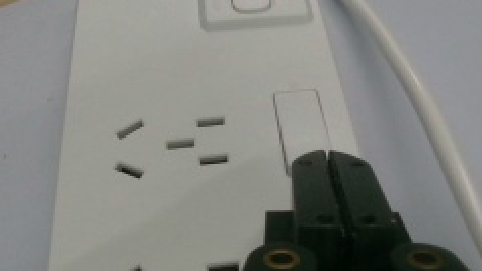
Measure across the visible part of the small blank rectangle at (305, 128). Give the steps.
Physical size ≈ 1.4 cm
Edge pixels: (280, 134), (324, 125)
Size in the image = √((324 − 280)² + (134 − 125)²) = 45 px
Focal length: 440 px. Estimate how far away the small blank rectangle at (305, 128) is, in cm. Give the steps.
Distance from the camera = focal length × physical size ÷ size in the image = 440 × 1.4 ÷ 45 = 13.7 cm
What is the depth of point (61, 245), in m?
0.110
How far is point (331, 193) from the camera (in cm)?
8.9
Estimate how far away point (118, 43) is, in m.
0.143
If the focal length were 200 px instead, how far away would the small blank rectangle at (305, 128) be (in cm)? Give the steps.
Distance from the camera = focal length × physical size ÷ size in the image = 200 × 1.4 ÷ 45 = 6.2 cm
